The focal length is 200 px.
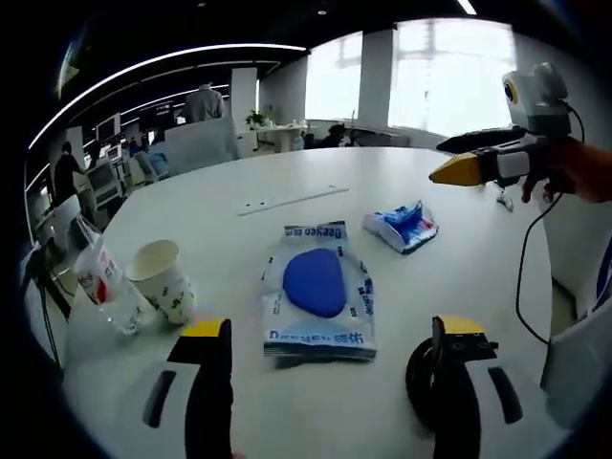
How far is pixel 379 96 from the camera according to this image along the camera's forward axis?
2.353 meters

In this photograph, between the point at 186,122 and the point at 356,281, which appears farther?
the point at 186,122

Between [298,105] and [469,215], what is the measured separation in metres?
4.706

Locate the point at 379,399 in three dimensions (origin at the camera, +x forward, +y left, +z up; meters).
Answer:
(0.130, -0.048, -0.143)

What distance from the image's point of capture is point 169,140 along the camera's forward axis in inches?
30.75

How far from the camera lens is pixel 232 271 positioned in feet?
0.855

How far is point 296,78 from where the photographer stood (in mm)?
3703

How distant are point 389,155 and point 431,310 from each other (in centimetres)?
102.6

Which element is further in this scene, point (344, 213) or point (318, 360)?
point (344, 213)

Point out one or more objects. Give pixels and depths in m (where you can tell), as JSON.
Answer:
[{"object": "white round table", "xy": [239, 172], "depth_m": 0.669}, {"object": "black tape ring", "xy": [421, 381]}, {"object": "paper cup", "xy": [163, 279], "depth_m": 0.142}, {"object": "crumpled clear bottle", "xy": [100, 287]}, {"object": "thin white strip", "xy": [292, 201], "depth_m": 0.453}, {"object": "cable", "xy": [519, 279]}]

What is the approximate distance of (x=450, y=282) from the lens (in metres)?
0.251

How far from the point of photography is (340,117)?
3168 mm

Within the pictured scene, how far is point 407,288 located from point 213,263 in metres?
0.279

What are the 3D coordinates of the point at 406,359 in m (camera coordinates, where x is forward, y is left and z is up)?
(0.163, -0.082, -0.123)

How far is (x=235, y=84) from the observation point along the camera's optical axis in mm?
3850

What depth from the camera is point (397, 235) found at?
1.009 feet

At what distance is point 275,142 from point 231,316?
4512mm
